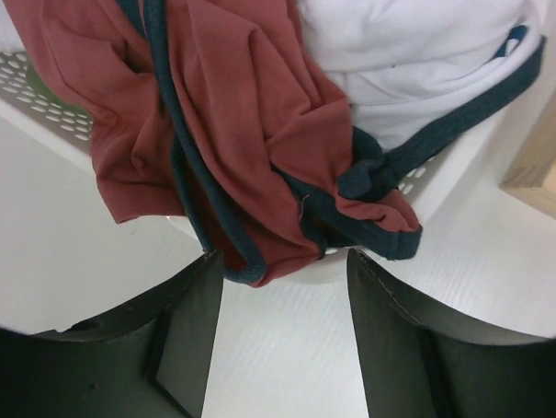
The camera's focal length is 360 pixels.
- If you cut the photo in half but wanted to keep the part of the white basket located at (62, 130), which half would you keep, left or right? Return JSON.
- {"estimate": "left"}
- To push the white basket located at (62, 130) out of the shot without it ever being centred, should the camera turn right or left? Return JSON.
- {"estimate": "right"}
